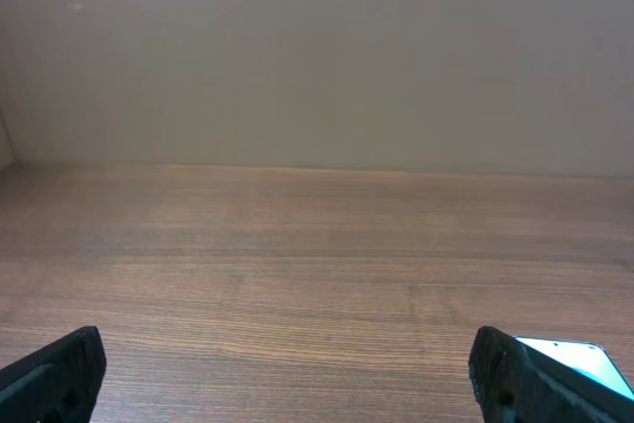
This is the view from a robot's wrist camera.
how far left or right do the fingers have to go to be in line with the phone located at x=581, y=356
8.9 in right.

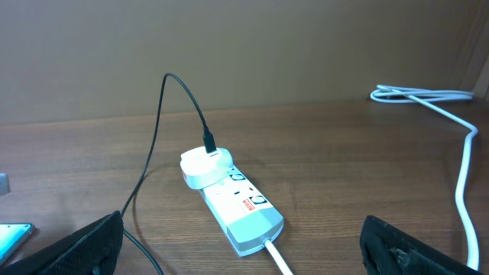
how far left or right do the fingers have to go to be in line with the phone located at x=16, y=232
11.3 in left.

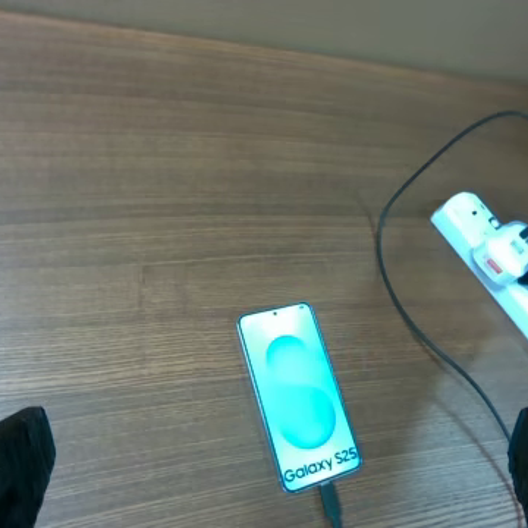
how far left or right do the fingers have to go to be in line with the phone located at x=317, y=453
1.0 in right.

